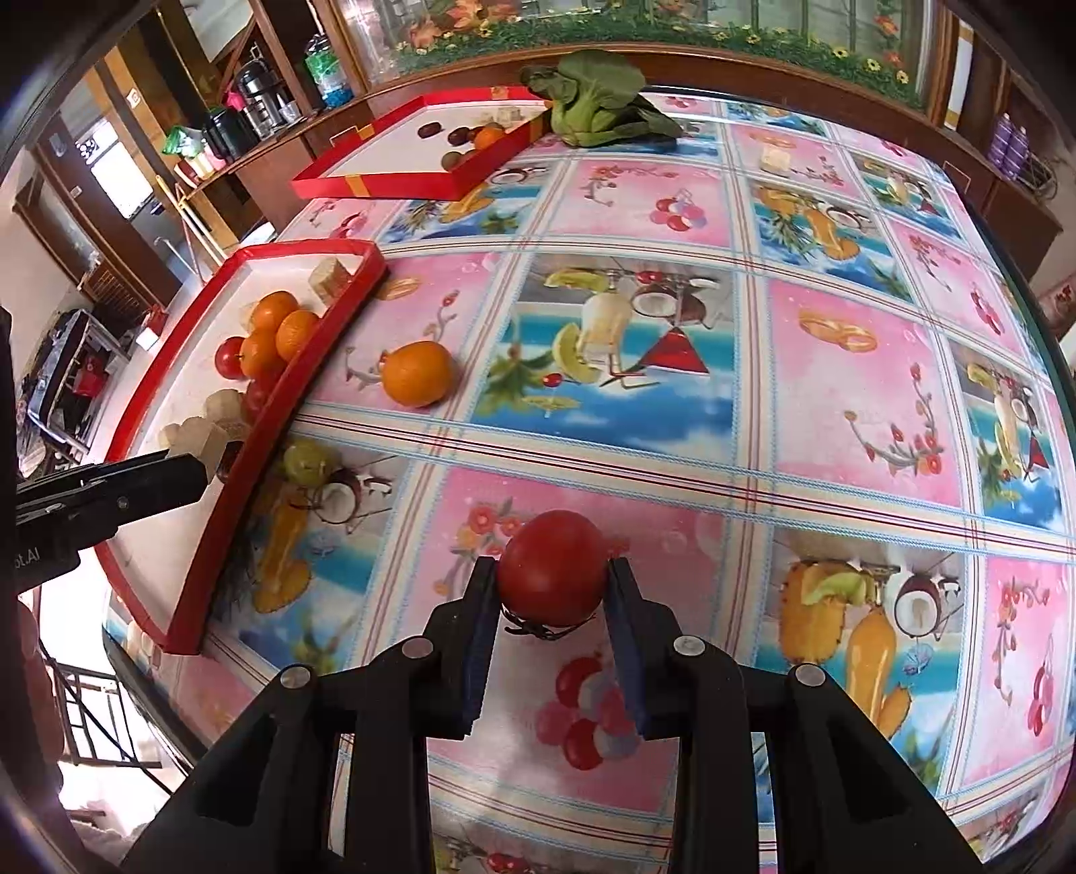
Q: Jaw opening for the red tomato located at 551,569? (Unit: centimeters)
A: ~2.8 cm
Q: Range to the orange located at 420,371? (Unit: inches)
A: ~7.2 in
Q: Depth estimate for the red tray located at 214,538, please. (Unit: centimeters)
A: ~17.0 cm
